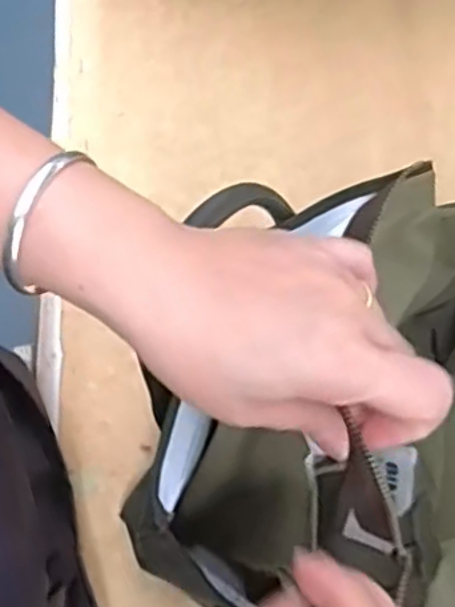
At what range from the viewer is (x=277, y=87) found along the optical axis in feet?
1.92

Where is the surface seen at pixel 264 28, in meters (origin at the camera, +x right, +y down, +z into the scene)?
(0.029, -0.218, 0.587)

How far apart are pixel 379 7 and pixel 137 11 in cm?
19.4

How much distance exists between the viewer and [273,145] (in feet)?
1.92

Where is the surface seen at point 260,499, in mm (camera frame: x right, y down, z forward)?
(15, 101, 419)

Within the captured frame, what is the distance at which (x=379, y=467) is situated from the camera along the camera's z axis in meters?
0.47

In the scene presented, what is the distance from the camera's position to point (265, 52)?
585mm

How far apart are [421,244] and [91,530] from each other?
277 mm

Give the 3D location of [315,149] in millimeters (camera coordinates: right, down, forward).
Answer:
(67, -120, 587)

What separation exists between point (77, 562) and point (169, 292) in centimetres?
24.6

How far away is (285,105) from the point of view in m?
0.59

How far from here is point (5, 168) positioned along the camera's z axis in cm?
26.7

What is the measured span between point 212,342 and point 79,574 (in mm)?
240

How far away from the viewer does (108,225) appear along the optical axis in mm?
269

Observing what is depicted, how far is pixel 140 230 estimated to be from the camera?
275mm

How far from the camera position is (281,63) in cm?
58.7

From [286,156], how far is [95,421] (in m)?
0.24

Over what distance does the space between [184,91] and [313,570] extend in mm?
394
